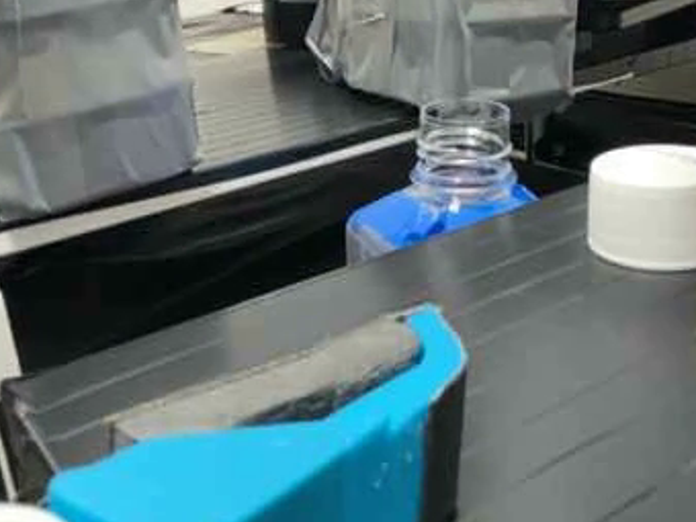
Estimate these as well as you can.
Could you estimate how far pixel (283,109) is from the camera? 482 millimeters
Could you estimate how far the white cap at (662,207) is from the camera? 253 millimeters
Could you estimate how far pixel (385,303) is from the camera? 249 millimeters
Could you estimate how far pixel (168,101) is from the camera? 352 millimeters
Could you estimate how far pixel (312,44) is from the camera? 535 millimeters
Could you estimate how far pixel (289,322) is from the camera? 243 millimeters
